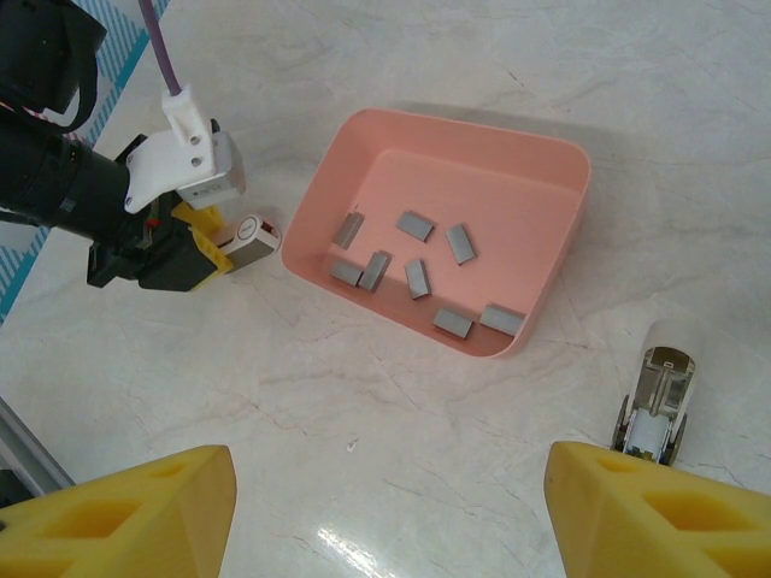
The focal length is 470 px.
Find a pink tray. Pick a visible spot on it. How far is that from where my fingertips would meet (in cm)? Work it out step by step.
Where the fingertips would meet: pixel (387, 469), depth ≈ 9.3 cm
Pink tray: pixel (512, 186), depth ≈ 31.4 cm
Ahead = object depth - fingertip depth = 31.4 - 9.3 = 22.1 cm
Right of the fingertips ≈ 8.7 cm
Down from the fingertips ≈ -10.5 cm
Straight-line distance = sqrt(ahead^2 + right^2 + down^2) = sqrt(22.1^2 + 8.7^2 + (-10.5)^2) = 26.0 cm
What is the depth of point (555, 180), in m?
0.294
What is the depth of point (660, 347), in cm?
19.0
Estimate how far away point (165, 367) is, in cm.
42.0
